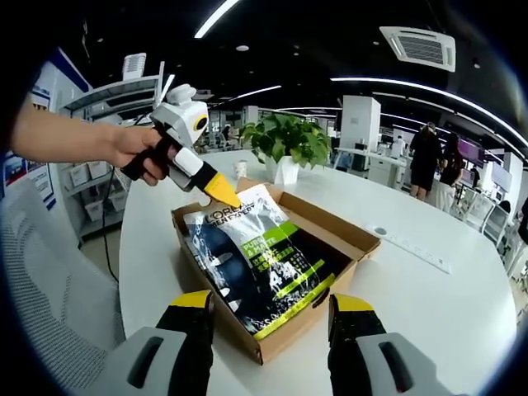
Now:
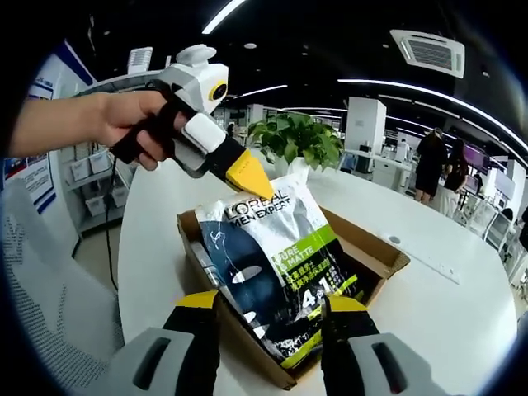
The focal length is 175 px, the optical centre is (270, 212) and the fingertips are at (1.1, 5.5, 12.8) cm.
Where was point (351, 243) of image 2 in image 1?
[332, 233]
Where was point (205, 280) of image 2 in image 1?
[196, 268]
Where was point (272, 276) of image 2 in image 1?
[241, 260]
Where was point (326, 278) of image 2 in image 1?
[290, 262]
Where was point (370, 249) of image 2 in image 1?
[350, 238]
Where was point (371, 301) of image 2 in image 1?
[338, 280]
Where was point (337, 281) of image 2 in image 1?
[302, 265]
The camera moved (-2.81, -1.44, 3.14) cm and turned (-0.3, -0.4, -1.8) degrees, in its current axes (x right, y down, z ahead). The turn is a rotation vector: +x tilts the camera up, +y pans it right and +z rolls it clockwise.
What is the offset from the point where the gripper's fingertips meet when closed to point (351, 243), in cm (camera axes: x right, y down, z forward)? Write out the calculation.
Match in image 1: (332, 233)
Lens distortion: too large to triangulate
Estimated depth ≈ 34.0 cm
Right of the camera ≈ 17.3 cm
Down from the camera ≈ 6.8 cm
Offset = (right, down, depth) - fingertips = (17.3, 6.8, 34.0) - (1.1, 5.5, 12.8) = (16.2, 1.3, 21.2) cm
Would the fingertips close on that exact spot? no
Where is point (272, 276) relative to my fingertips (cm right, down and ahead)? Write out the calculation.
Match in image 1: (241, 260)
Lens distortion: small
Without the rotation = (241, 260) rotated by (0.3, 0.4, 1.8) degrees = (241, 258)
Parallax in x = 241 - 272 = -31 px
Pixels from centre = 241 - 270 = -29 px
Depth = (focal length × move right - pixels from centre × move ahead) / parallax = (175 × (-2.81) - (-29) × 3.14) / (-31) = (-491.75 - (-91.06)) / (-31) = -400.69 / (-31) = 12.9 cm
Right of the camera ≈ 0.2 cm
Down from the camera ≈ 5.0 cm
Offset = (right, down, depth) - fingertips = (0.2, 5.0, 12.9) - (1.1, 5.5, 12.8) = (-0.9, -0.5, 0.1) cm
Would the fingertips close on that exact spot? yes
